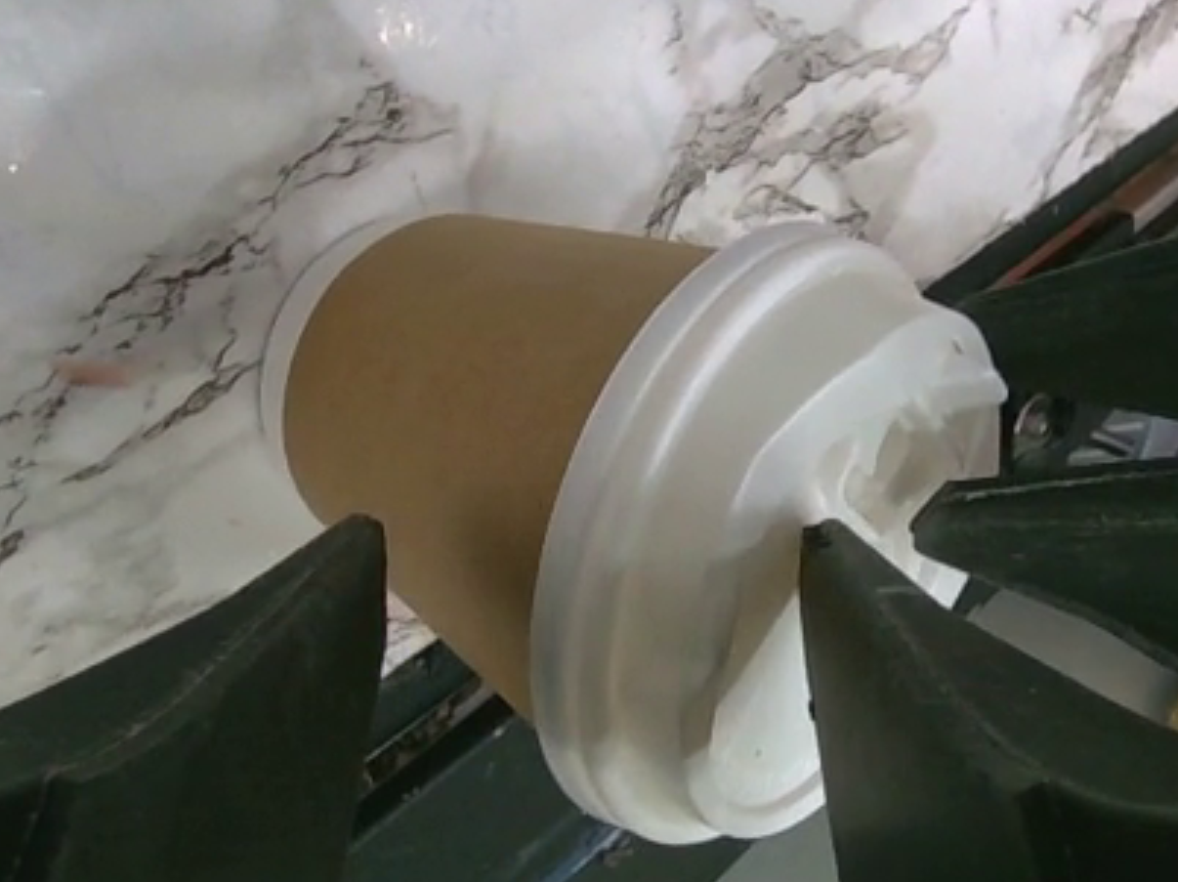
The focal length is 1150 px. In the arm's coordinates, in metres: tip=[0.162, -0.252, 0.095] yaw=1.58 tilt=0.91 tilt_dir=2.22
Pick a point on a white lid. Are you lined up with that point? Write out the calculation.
White lid: at (798, 391)
Where the gripper would land if lowered vertically: (591, 542)
Error right in the image: about 0.014 m
Error up in the image: about 0.023 m
Image right, in the arm's axes = (cos(yaw), sin(yaw)) = (cos(1.58), sin(1.58)) = (-0.009, 1.000)
Image up, in the arm's axes = (-sin(yaw), cos(yaw)) = (-1.000, -0.009)
Move = error right * image right + error up * image up = 0.014 * (-0.009, 1.000) + 0.023 * (-1.000, -0.009) = (-0.023, 0.014) m
New position = tip + move = (0.162, -0.252) + (-0.023, 0.014) = (0.139, -0.238) m
Distance to move = sqrt((-0.023)^2 + 0.014^2) = 0.027 m
Lined up (within 0.02 m)? 0.027 >= 0.02, so no
